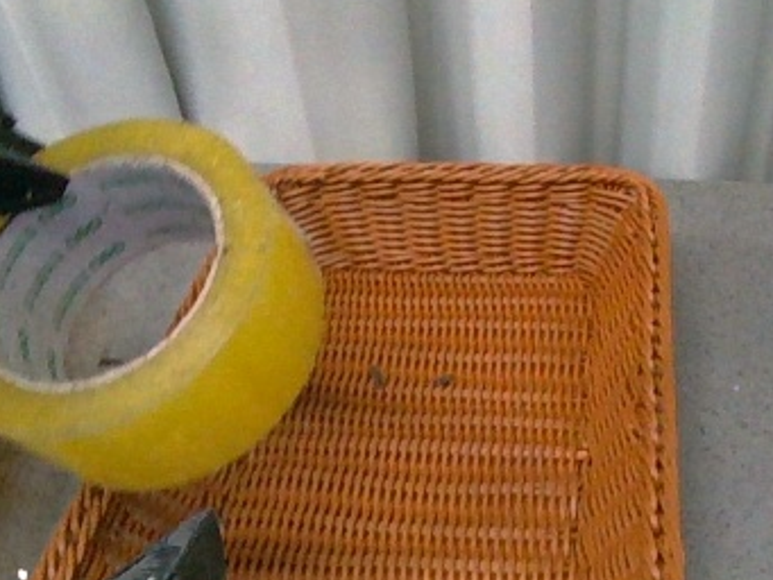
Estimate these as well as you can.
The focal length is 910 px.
> What's the sideways correction so the jaws line up with the tape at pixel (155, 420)?
Options: 10.7 centimeters to the right | 10.7 centimeters to the left
10.7 centimeters to the left
> What's the z-distance of the tape from the camera?
Options: 25.3 centimeters | 42.9 centimeters
25.3 centimeters
